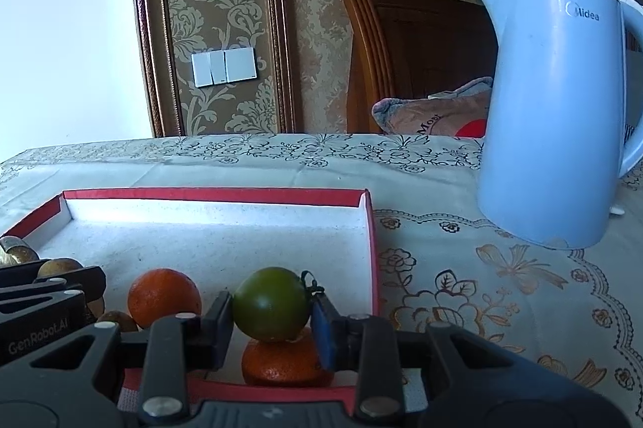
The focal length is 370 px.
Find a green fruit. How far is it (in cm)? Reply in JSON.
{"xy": [272, 302], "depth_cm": 13.2}
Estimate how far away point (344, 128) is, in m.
1.249
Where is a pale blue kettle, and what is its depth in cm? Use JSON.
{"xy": [555, 156], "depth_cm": 23.4}
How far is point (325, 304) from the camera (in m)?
0.120
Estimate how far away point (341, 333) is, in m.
0.098
